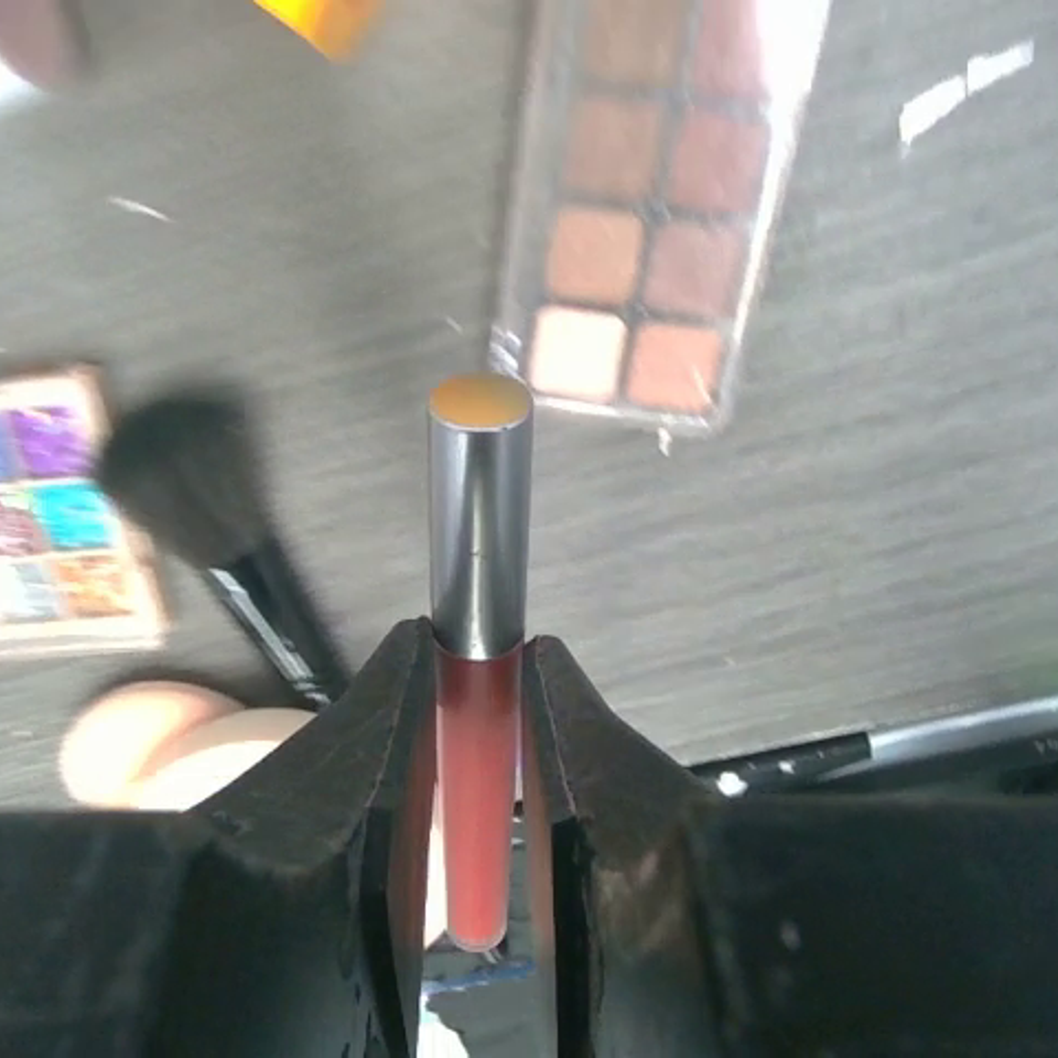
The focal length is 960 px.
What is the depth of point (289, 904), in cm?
4.5
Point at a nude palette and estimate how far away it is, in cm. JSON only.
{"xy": [668, 78], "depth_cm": 18.2}
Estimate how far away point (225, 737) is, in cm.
23.3
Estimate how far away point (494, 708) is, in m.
0.138
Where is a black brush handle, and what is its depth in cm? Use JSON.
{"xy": [252, 583], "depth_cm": 22.9}
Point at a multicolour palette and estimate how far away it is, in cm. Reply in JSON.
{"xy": [5, 545], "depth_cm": 23.0}
